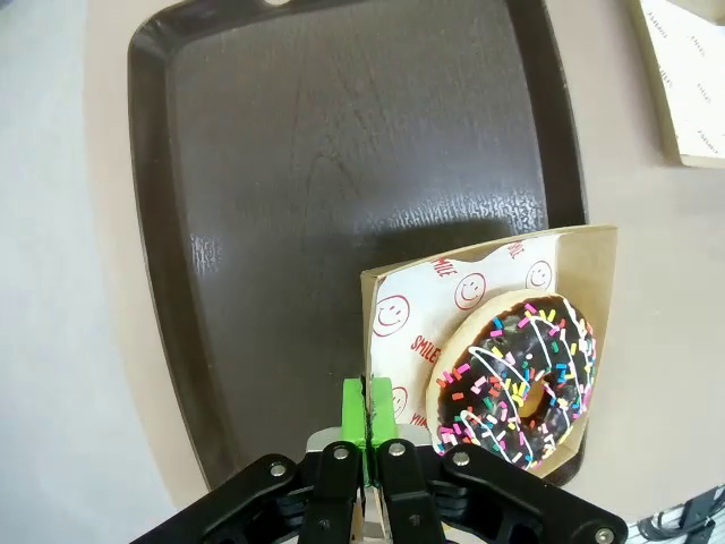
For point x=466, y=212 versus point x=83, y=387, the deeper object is point x=83, y=387.
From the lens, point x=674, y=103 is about 228 millimeters away.
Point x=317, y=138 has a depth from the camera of 254 millimeters.
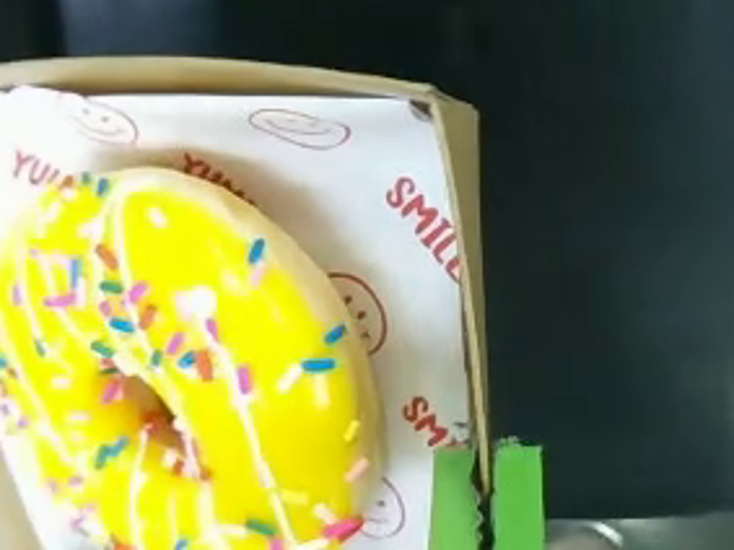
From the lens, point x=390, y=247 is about 160 millimeters away.
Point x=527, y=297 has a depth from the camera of 287 millimeters.
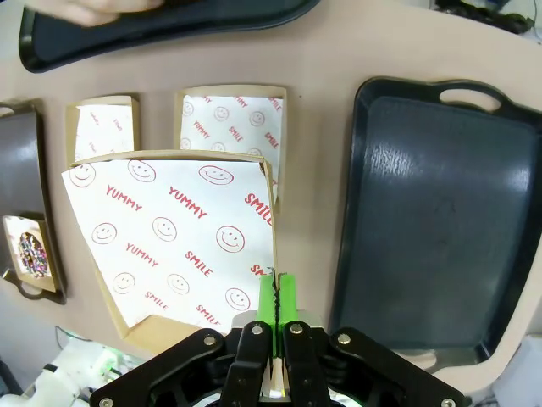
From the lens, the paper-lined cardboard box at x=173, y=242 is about 175 millimeters away.
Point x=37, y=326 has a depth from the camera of 1860 millimeters.
